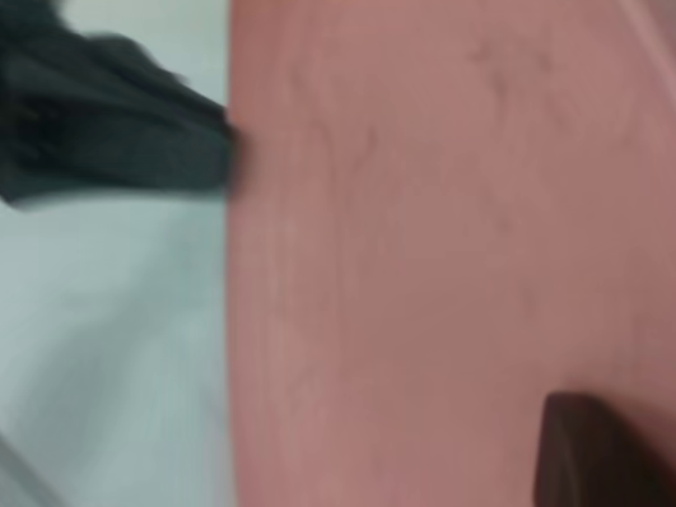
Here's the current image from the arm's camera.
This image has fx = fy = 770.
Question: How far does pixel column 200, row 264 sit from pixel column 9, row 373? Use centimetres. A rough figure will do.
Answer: approx 21 centimetres

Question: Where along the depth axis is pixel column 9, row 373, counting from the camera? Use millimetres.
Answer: It's about 594 millimetres away.

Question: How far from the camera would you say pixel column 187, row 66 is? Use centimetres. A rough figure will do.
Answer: 57 centimetres or so.

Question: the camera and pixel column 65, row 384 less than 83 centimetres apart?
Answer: yes

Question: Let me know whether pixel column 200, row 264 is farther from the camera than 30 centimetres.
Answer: yes

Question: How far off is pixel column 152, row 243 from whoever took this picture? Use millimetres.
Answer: That's 541 millimetres.

